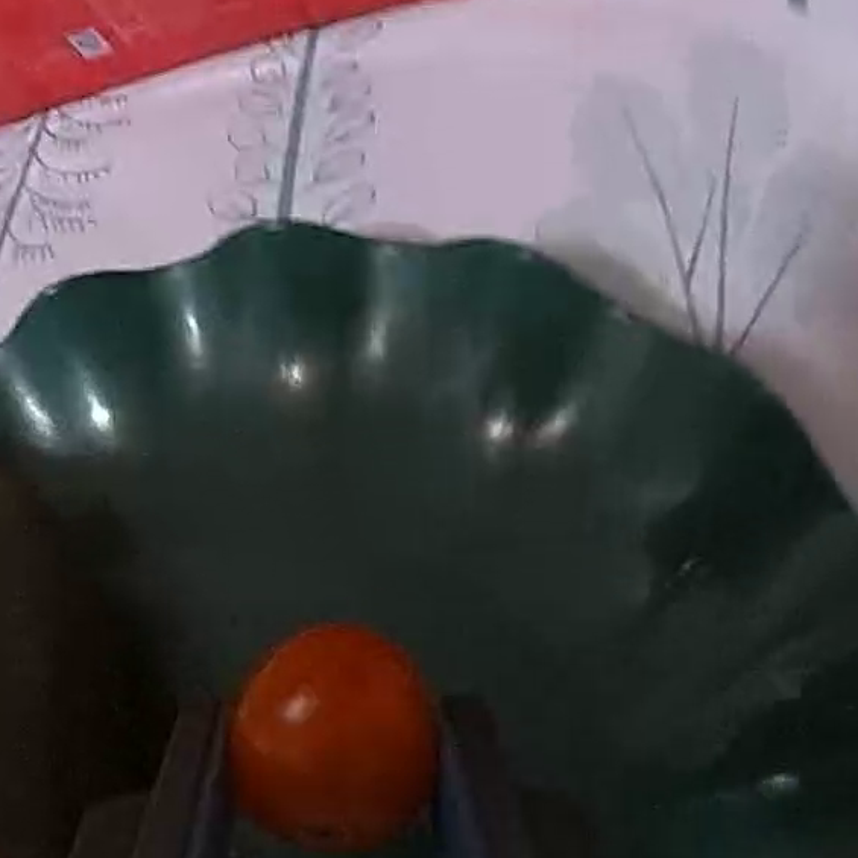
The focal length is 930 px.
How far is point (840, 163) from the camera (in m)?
0.173
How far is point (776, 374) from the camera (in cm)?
16.1
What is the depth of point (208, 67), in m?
0.242
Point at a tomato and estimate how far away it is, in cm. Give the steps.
Pixel: (334, 737)
Opposite edges: (332, 623), (332, 849)
Apparent size = 849 - 623 = 226 px
Real size ≈ 2.9 cm
Distance from the camera = focal length * real size / apparent size = 930 * 2.9 / 226 = 11.9 cm
